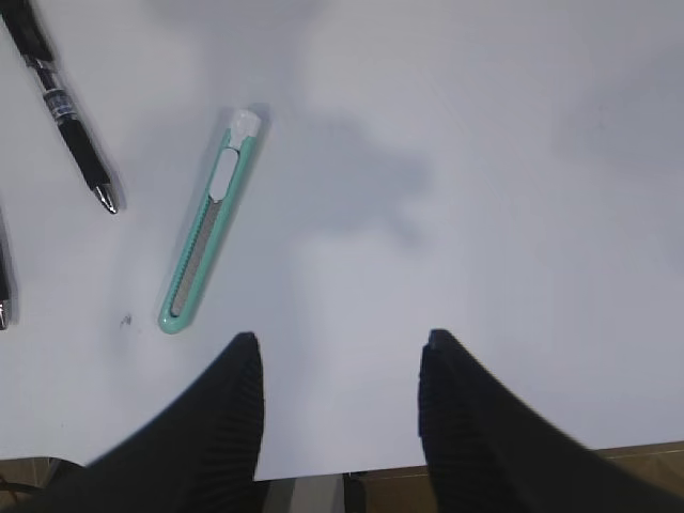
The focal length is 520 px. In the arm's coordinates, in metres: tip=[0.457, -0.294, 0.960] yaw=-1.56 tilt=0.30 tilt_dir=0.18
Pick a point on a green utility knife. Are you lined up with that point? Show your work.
Green utility knife: at (231, 162)
Where the gripper would land: (349, 241)
Error right in the picture ≈ -0.064 m
Error up in the picture ≈ 0.043 m
Picture right, in the arm's axes = (cos(yaw), sin(yaw)) = (cos(-1.56), sin(-1.56)) = (0.011, -1.000)
Picture up, in the arm's axes = (-sin(yaw), cos(yaw)) = (1.000, 0.011)
Move = error right * picture right + error up * picture up = -0.064 * (0.011, -1.000) + 0.043 * (1.000, 0.011) = (0.042, 0.064) m
New position = tip + move = (0.457, -0.294) + (0.042, 0.064) = (0.499, -0.230) m
Length of the move = sqrt(0.042^2 + 0.064^2) = 0.077 m
Lined up (within 0.02 m)? 0.077 >= 0.02, so no
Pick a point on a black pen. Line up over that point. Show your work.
Black pen: at (22, 36)
Where the gripper would land: (349, 241)
Error right in the picture ≈ -0.175 m
Error up in the picture ≈ 0.110 m
Picture right, in the arm's axes = (cos(yaw), sin(yaw)) = (cos(-1.56), sin(-1.56)) = (0.011, -1.000)
Picture up, in the arm's axes = (-sin(yaw), cos(yaw)) = (1.000, 0.011)
Move = error right * picture right + error up * picture up = -0.175 * (0.011, -1.000) + 0.110 * (1.000, 0.011) = (0.108, 0.176) m
New position = tip + move = (0.457, -0.294) + (0.108, 0.176) = (0.565, -0.118) m
Length of the move = sqrt(0.108^2 + 0.176^2) = 0.206 m
Lined up before the move (within 0.02 m)? 0.206 >= 0.02, so no
